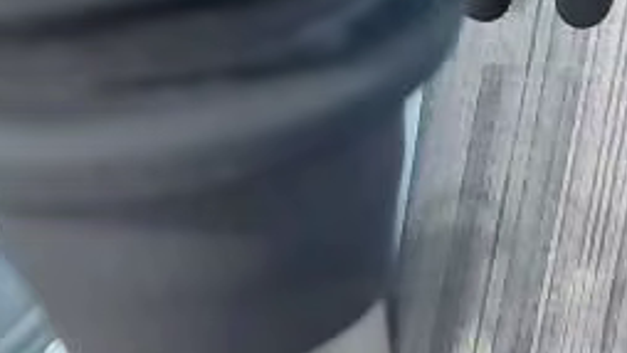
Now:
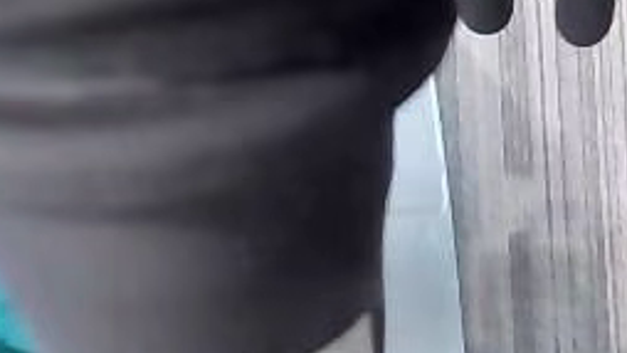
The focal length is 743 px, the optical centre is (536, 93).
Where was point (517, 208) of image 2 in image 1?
[502, 46]
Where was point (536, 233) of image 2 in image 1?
[517, 73]
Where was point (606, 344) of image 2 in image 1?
[561, 191]
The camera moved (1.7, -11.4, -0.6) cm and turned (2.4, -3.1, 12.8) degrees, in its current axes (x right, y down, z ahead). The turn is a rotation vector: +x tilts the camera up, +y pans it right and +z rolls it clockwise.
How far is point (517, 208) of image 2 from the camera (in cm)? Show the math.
Same point in image 1: (502, 46)
Lens distortion: small
With the camera's turn undone = (502, 46) rotated by (-2.4, 3.1, -12.8) degrees = (536, 81)
Shift in y = 81 - 208 = -127 px
Pixels from centre = 81 - 93 = -12 px
Depth = (focal length × move down - pixels from centre × move ahead) / shift = (743 × (-11.4) - (-12) × (-0.6)) / (-127) = (-8470.2 - 7.2) / (-127) = -8477.4 / (-127) = 66.8 cm
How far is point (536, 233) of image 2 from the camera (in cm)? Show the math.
Same point in image 1: (517, 73)
Lens distortion: small
With the camera's turn undone = (517, 73) rotated by (-2.4, 3.1, -12.8) degrees = (556, 104)
Shift in y = 104 - 233 = -129 px
Pixels from centre = 104 - 93 = 11 px
Depth = (focal length × move down - pixels from centre × move ahead) / shift = (743 × (-11.4) - 11 × (-0.6)) / (-129) = (-8470.2 - (-6.6)) / (-129) = -8463.6 / (-129) = 65.6 cm
